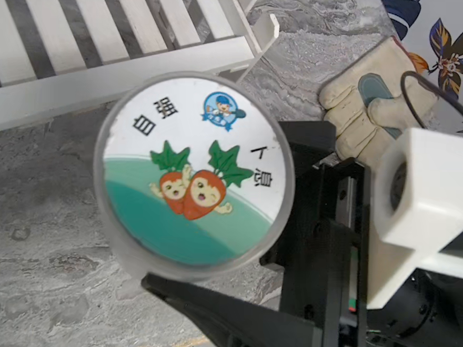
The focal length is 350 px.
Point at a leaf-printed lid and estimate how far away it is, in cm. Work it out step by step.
Position in the image: (193, 167)
Opposite edges: (162, 79), (225, 270)
Apparent size = sqrt((225 - 162)^2 + (270 - 79)^2) = 201 px
Physical size: about 8.4 cm
Distance = focal length * physical size / apparent size = 350 * 8.4 / 201 = 14.6 cm
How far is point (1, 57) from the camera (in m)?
0.216
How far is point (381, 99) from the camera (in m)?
0.534
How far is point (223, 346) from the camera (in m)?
0.181
